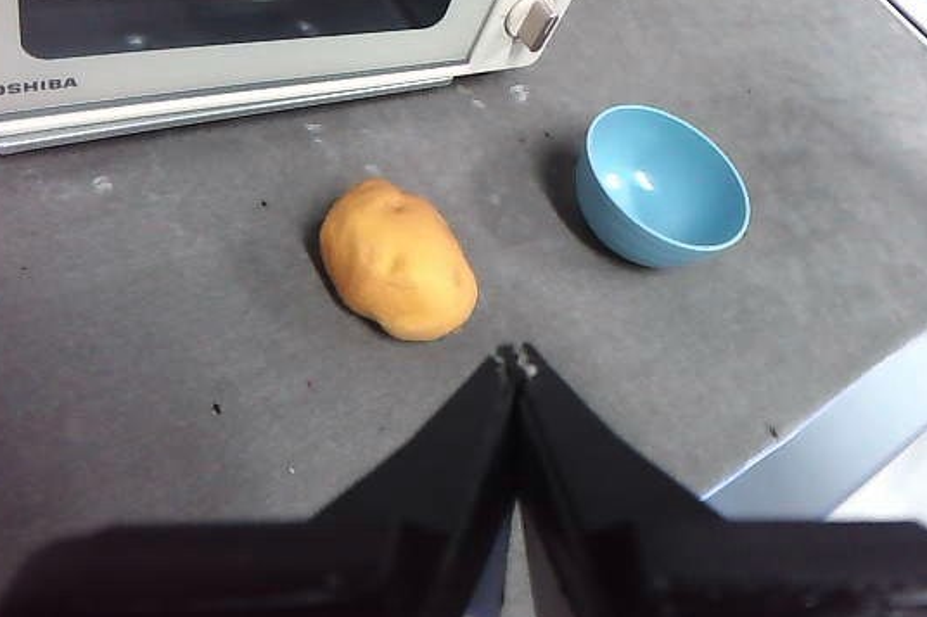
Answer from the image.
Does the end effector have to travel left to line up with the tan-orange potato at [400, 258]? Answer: yes
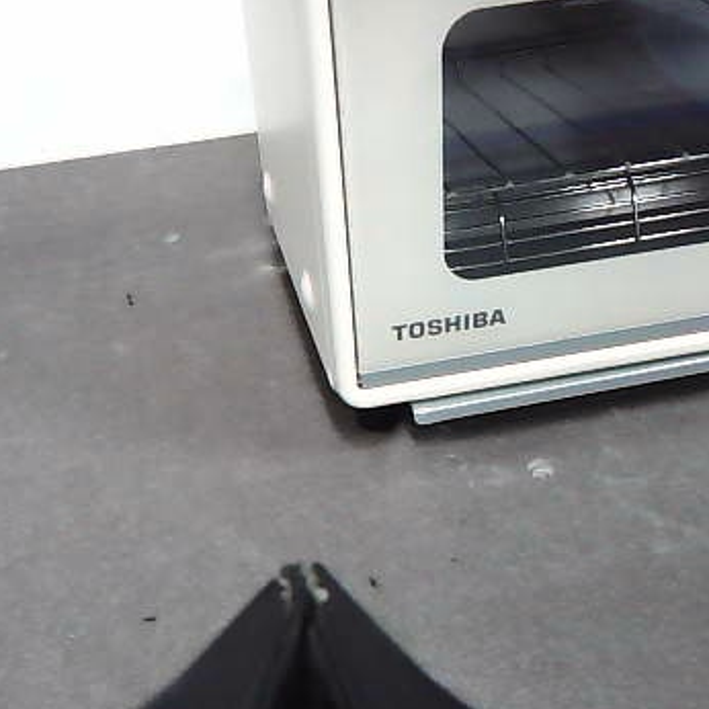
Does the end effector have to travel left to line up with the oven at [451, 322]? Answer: no
